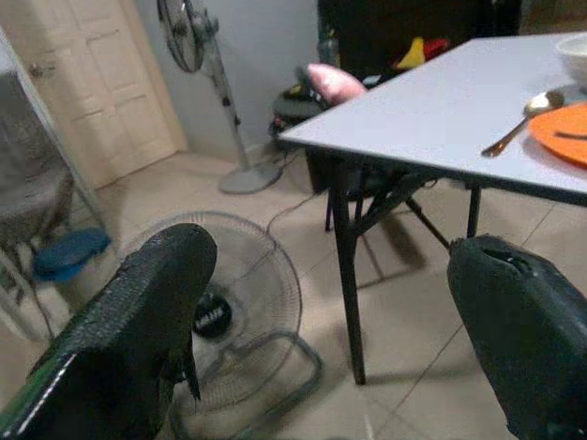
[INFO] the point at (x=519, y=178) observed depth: 37.6 centimetres
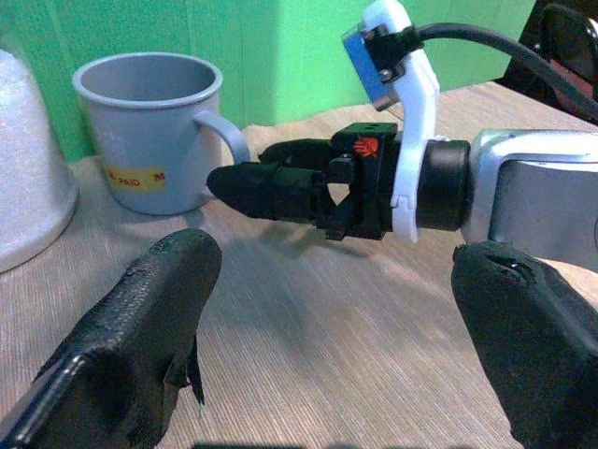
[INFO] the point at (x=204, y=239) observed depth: 9.5 centimetres
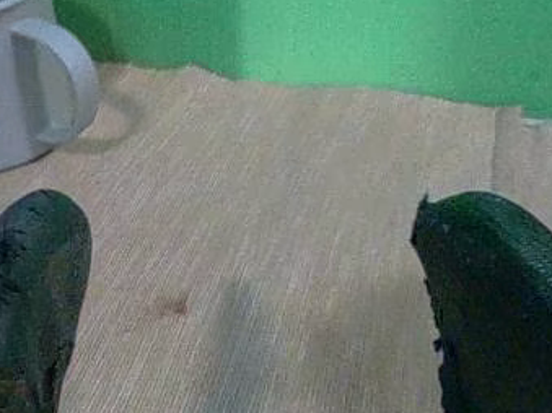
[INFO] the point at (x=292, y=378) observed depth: 21.3 centimetres
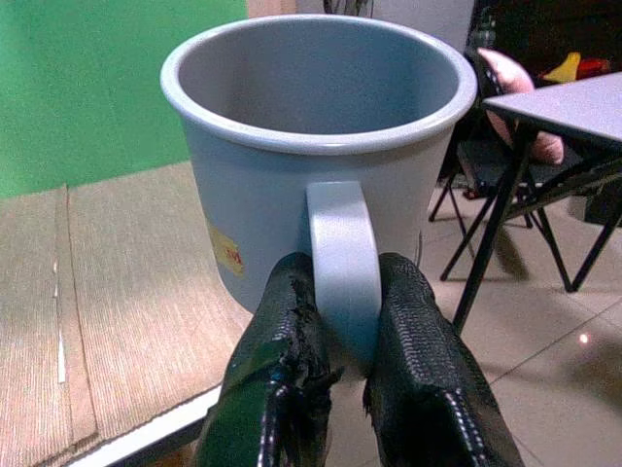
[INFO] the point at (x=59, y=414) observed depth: 23.0 centimetres
